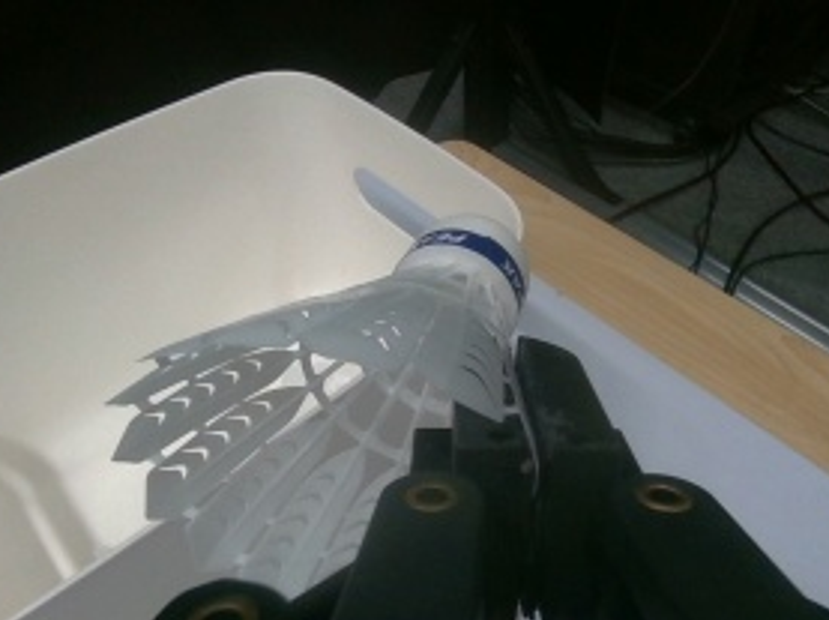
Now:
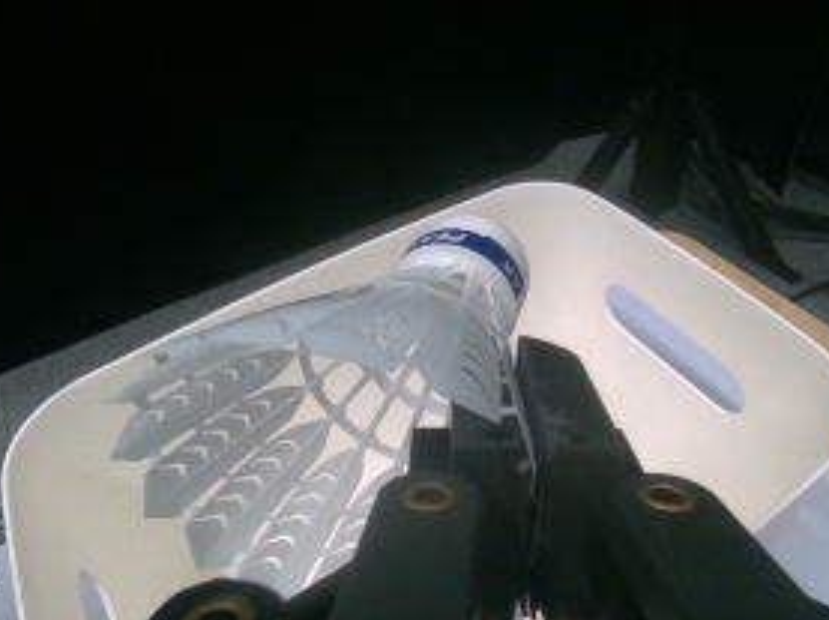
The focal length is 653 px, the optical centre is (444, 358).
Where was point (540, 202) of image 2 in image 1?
[278, 89]
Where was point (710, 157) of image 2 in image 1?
[531, 88]
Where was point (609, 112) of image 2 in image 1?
[434, 47]
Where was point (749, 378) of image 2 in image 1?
hidden
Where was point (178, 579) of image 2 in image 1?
out of view
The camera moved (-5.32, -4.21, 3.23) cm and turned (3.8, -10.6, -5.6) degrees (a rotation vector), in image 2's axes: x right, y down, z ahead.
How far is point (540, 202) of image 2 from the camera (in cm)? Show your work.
Match in image 1: (278, 89)
Lens distortion: small
Corrected for the turn = (278, 89) rotated by (-3.8, 10.6, 5.6) degrees = (428, 136)
Parallax in x = 428 - 540 = -112 px
Pixels from centre = 428 - 444 = -16 px
Depth = (focal length · move right - pixels from centre · move ahead) / parallax = (653 · (-5.32) - (-16) · 3.23) / (-112) = (-3473.96 - (-51.68)) / (-112) = -3422.28 / (-112) = 30.6 cm
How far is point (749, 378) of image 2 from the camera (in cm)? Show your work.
Match in image 1: hidden, so can't triangulate
Estimated depth ≈ 25.4 cm
